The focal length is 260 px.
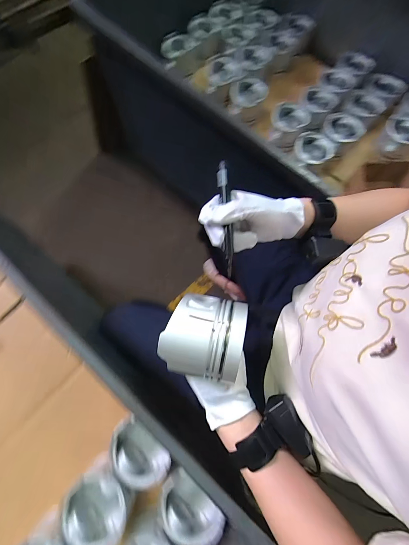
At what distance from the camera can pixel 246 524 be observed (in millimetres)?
346

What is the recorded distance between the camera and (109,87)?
750 millimetres

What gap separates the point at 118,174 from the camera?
1103 millimetres

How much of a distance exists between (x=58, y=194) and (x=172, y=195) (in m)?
0.510

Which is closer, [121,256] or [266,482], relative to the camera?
[266,482]

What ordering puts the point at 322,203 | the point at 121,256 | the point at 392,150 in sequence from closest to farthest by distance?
1. the point at 322,203
2. the point at 392,150
3. the point at 121,256

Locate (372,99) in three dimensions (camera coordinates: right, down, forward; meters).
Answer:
(0.524, -0.539, 0.806)

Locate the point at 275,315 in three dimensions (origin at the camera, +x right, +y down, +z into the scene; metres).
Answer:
(0.126, 0.076, 0.463)

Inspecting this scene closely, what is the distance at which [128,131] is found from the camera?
892 millimetres

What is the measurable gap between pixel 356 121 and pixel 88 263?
4.347 ft

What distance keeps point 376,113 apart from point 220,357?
2.985 feet

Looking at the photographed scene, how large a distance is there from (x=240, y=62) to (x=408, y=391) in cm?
102.8

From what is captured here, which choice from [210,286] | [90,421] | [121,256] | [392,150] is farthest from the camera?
[121,256]

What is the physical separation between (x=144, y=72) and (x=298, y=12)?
662 mm

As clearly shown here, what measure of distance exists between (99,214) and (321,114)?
40.04 inches

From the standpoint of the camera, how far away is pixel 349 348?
220 mm

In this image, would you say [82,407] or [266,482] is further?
[82,407]

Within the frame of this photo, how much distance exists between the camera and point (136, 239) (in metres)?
1.384

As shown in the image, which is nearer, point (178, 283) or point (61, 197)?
point (61, 197)

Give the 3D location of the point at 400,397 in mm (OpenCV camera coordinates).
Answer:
(134, 85, 177)

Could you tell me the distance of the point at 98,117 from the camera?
0.927 m

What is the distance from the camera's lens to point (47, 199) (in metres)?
1.167

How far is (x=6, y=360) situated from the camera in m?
0.538
